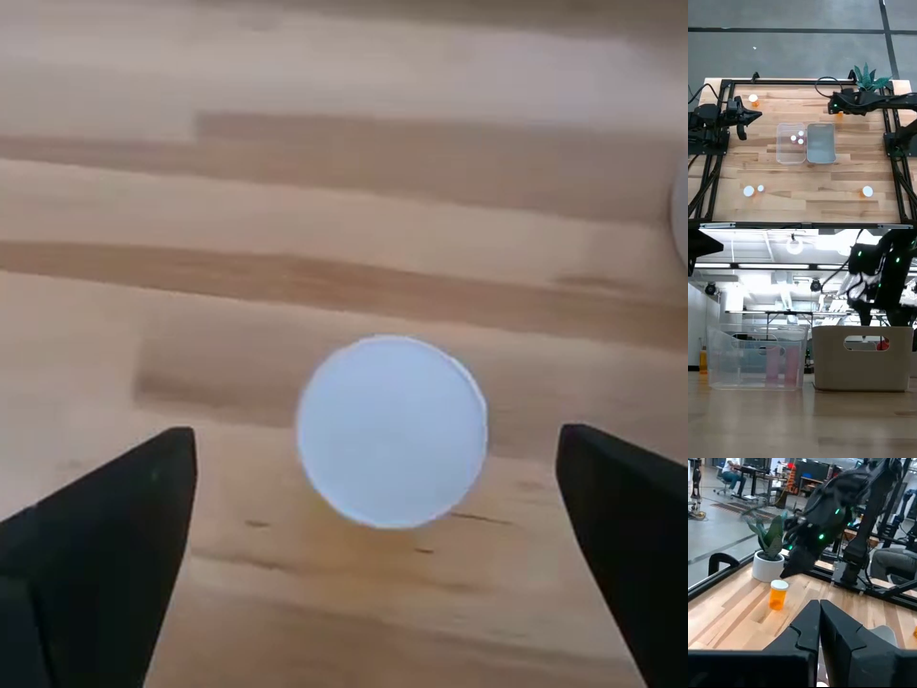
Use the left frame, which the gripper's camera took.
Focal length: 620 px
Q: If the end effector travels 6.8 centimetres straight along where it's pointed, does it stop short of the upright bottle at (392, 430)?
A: no
